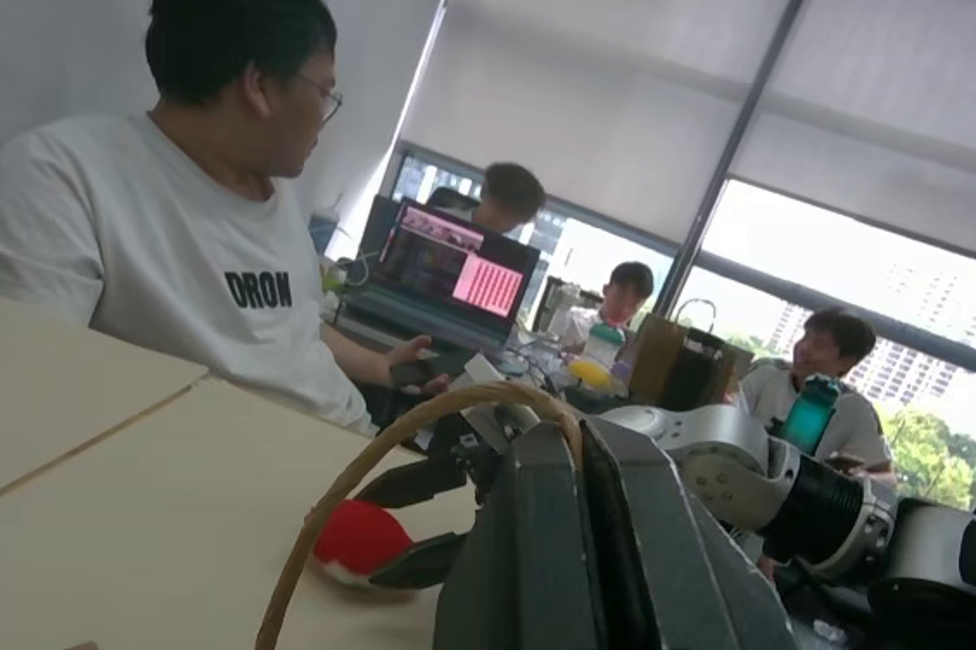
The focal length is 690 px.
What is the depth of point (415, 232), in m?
1.443
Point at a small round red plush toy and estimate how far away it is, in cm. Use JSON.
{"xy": [372, 526], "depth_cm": 43.8}
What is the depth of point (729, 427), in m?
0.381
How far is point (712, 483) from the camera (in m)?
0.378
